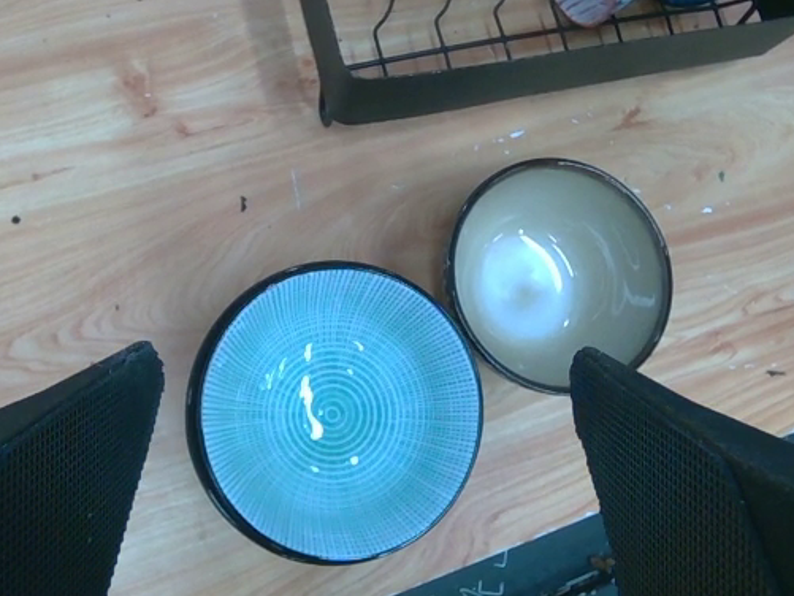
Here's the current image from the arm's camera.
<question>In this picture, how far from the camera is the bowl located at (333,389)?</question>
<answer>About 29.2 centimetres.</answer>
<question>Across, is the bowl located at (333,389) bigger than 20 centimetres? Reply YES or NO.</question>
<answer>NO</answer>
